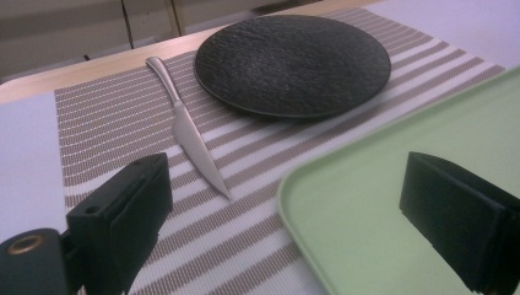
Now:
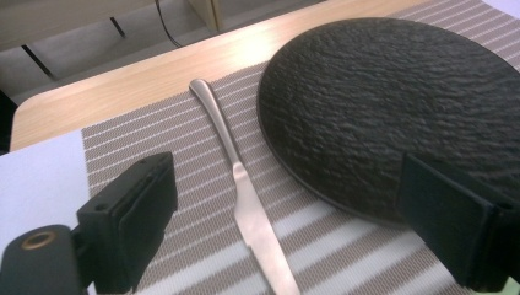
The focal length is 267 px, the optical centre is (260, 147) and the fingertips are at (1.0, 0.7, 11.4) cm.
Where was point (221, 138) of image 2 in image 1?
[167, 90]
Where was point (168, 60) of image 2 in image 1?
[131, 54]
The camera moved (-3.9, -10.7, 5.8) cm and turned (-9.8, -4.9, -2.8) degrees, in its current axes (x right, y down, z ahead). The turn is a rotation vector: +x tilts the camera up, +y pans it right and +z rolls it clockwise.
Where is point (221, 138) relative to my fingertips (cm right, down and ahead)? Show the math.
In image 1: (167, 90)
Lens distortion: small
Corrected for the turn = (167, 90) rotated by (9.8, 4.9, 2.8) degrees = (192, 38)
Shift in y = 38 − 138 = -100 px
Pixels from centre = 38 − 147 = -109 px
Depth = (focal length × move down − pixels from centre × move ahead) / shift = (267 × (-10.7) − (-109) × 5.8) / (-100) = (-2856.9 − (-632.2)) / (-100) = -2224.7 / (-100) = 22.2 cm
Right of the camera = (x − centre x) × depth / focal length = (221 − 260) × 22.2 / 267 = -3.2 cm
Down from the camera = (y − centre y) × depth / focal length = (138 − 147) × 22.2 / 267 = -0.7 cm
From the fingertips = (right, down, depth) − fingertips = (-3.2, -0.7, 22.2) − (1.0, 0.7, 11.4) = (-4.2, -1.4, 10.8) cm
Between the fingers? no
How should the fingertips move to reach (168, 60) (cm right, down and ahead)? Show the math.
In image 1: (131, 54)
Lens distortion: small
Corrected for the turn = (131, 54) rotated by (9.8, 4.9, 2.8) degrees = (155, -2)
Shift in y = -2 − 60 = -62 px
Pixels from centre = -2 − 147 = -149 px
Depth = (focal length × move down − pixels from centre × move ahead) / shift = (267 × (-10.7) − (-149) × 5.8) / (-62) = (-2856.9 − (-864.2)) / (-62) = -1992.7 / (-62) = 32.1 cm
Right of the camera = (x − centre x) × depth / focal length = (168 − 260) × 32.1 / 267 = -11.1 cm
Down from the camera = (y − centre y) × depth / focal length = (60 − 147) × 32.1 / 267 = -10.5 cm
From the fingertips = (right, down, depth) − fingertips = (-11.1, -10.5, 32.1) − (1.0, 0.7, 11.4) = (-12.1, -11.2, 20.7) cm
Between the fingers? no
